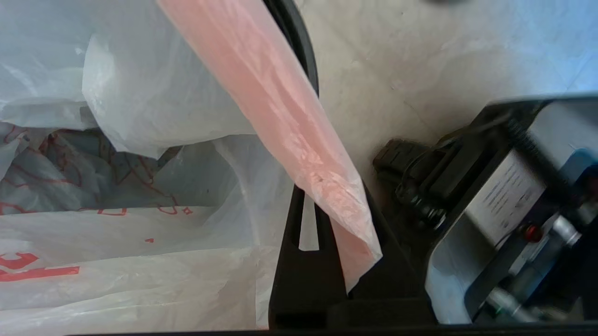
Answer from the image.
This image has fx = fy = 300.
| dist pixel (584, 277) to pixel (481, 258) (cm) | 9.6 |
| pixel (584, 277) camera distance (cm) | 29.9 |
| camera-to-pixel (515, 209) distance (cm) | 37.5 |
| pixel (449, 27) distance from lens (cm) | 59.1 |
